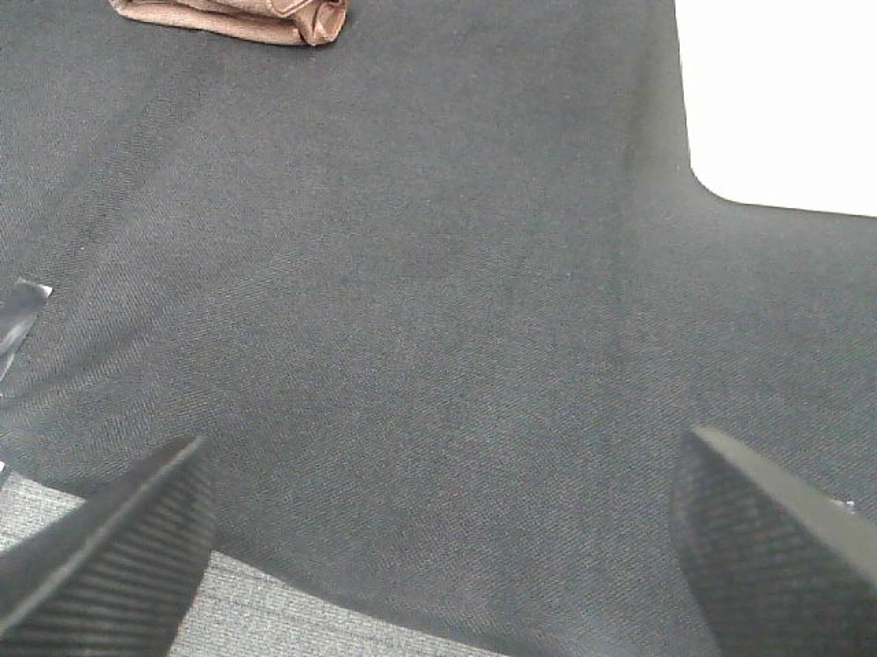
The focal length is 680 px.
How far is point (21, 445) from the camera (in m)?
0.346
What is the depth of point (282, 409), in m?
0.359
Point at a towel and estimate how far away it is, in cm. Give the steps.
Pixel: (235, 21)
Edge pixels: (147, 23), (344, 23)
Size in pixels = 344 - 147 = 197 px
Physical size: about 15.0 cm
Depth = focal length * physical size / size in pixels = 680 * 15.0 / 197 = 51.8 cm
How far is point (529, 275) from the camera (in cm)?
40.6
